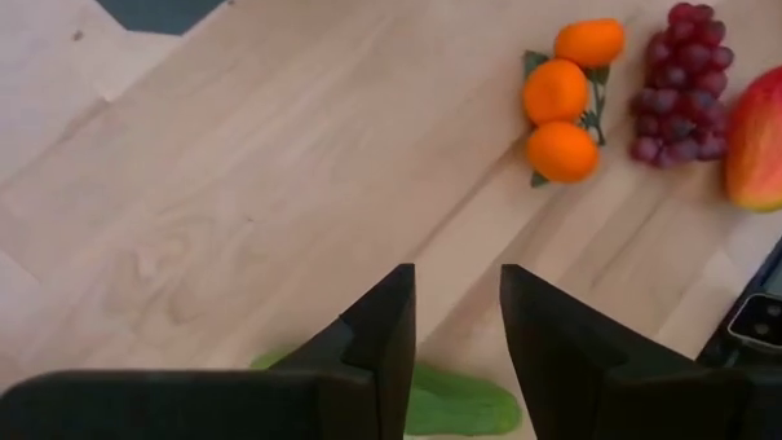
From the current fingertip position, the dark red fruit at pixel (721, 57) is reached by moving 7.8 inches to the right, 2.3 inches up and 8.2 inches forward.
